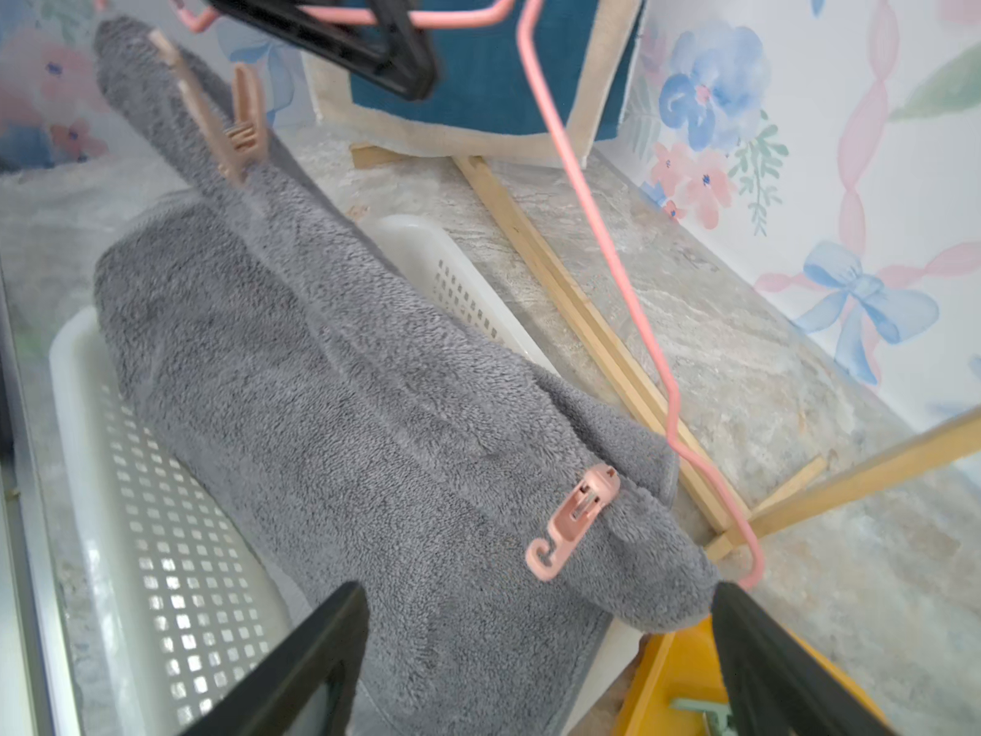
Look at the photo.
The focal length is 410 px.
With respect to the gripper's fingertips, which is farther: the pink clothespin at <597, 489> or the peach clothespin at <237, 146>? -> the peach clothespin
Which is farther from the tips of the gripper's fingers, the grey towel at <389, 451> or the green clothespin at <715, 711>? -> the green clothespin
